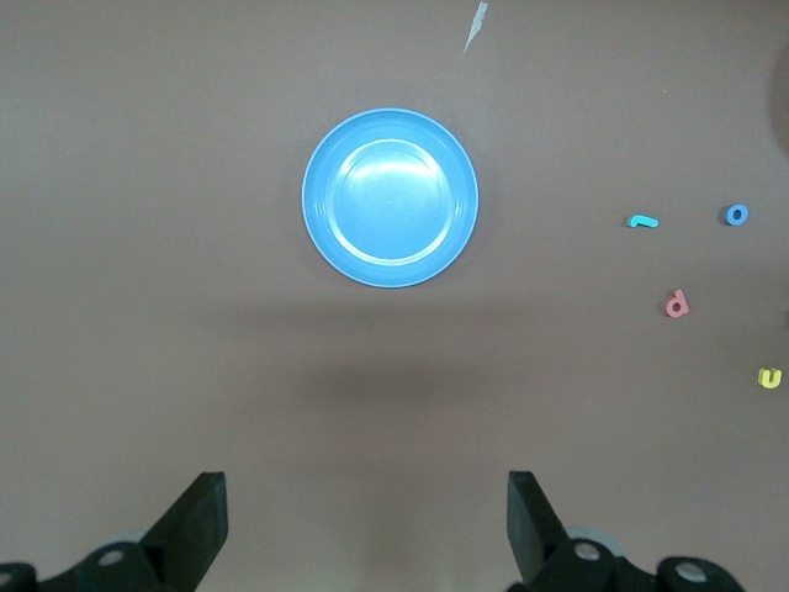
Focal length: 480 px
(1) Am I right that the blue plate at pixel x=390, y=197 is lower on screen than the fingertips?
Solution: no
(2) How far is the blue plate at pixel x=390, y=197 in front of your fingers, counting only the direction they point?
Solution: 40 cm
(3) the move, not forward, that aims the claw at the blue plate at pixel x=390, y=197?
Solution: 0 cm right, then 15 cm up
